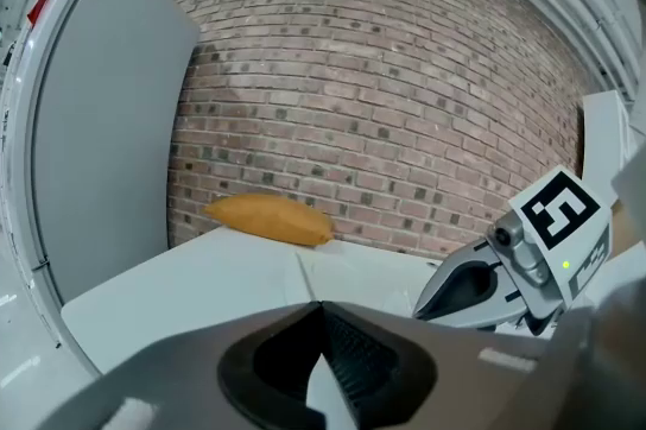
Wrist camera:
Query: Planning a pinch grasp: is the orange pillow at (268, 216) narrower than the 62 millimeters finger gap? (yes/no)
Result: no
